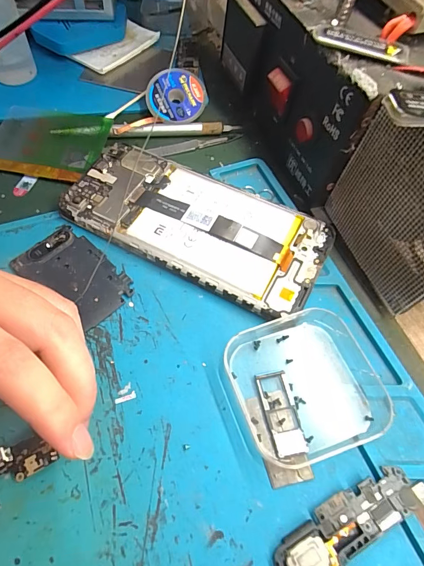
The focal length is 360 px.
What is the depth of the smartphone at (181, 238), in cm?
22.1
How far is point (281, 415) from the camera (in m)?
0.17
